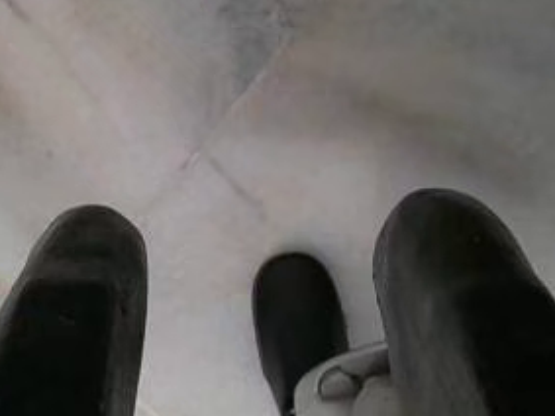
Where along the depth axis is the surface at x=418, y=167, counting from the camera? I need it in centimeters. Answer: 65.5 centimeters
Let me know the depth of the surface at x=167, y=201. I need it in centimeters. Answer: 64.7 centimeters
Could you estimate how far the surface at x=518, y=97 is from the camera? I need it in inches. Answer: 25.8 inches
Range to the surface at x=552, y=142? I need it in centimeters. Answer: 65.7 centimeters
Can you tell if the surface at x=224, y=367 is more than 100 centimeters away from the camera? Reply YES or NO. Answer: NO
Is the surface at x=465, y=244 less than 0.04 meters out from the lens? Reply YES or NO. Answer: NO
